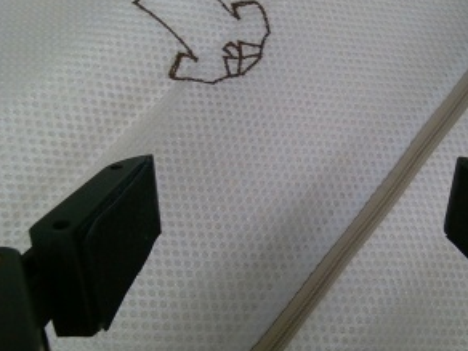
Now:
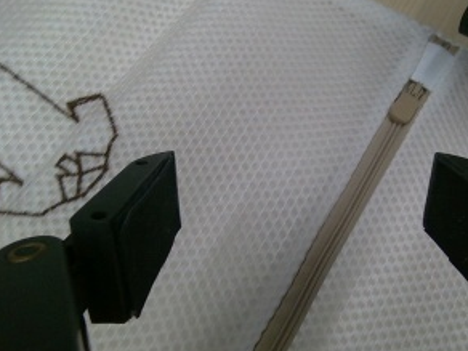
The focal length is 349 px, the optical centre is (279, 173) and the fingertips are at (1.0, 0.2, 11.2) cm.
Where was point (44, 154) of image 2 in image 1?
[214, 40]
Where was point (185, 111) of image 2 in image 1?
[323, 21]
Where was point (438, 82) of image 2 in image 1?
out of view
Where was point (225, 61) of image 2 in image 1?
out of view
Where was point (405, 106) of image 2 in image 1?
out of view
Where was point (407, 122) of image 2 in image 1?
out of view
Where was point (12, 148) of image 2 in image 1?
[192, 31]
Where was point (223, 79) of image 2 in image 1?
[354, 0]
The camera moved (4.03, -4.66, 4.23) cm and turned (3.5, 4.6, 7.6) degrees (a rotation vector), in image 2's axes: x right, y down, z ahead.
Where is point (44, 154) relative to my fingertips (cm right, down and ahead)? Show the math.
Same point in image 1: (214, 40)
Lens distortion: small
Corrected for the turn = (214, 40) rotated by (-3.5, -4.6, -7.6) degrees = (170, 73)
Disparity in x = 170 − 44 = 126 px
Pixels from centre = 170 − 279 = -109 px
Depth = (focal length × move right − pixels from centre × move ahead) ÷ disparity = (349 × 4.03 − (-109) × 4.23) ÷ 126 = (1406.47 − (-461.07)) ÷ 126 = 1867.54 ÷ 126 = 14.8 cm
Right of the camera = (x − centre x) × depth ÷ focal length = (44 − 279) × 14.8 ÷ 349 = -10.0 cm
Down from the camera = (y − centre y) × depth ÷ focal length = (154 − 173) × 14.8 ÷ 349 = -0.8 cm
Offset = (right, down, depth) − fingertips = (-10.0, -0.8, 14.8) − (1.0, 0.2, 11.2) = (-11.0, -1.0, 3.6) cm
Would the fingertips close on that exact spot? no
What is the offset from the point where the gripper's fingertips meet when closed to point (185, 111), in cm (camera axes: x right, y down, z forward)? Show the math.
Same point in image 1: (323, 21)
Lens distortion: small
Corrected for the turn = (323, 21) rotated by (-3.5, -4.6, -7.6) degrees = (276, 44)
Disparity in x = 276 − 185 = 91 px
Pixels from centre = 276 − 279 = -3 px
Depth = (focal length × move right − pixels from centre × move ahead) ÷ disparity = (349 × 4.03 − (-3) × 4.23) ÷ 91 = (1406.47 − (-12.69)) ÷ 91 = 1419.16 ÷ 91 = 15.6 cm
Right of the camera = (x − centre x) × depth ÷ focal length = (185 − 279) × 15.6 ÷ 349 = -4.2 cm
Down from the camera = (y − centre y) × depth ÷ focal length = (111 − 173) × 15.6 ÷ 349 = -2.8 cm
Offset = (right, down, depth) − fingertips = (-4.2, -2.8, 15.6) − (1.0, 0.2, 11.2) = (-5.2, -3.0, 4.4) cm
Would the fingertips close on that exact spot? no
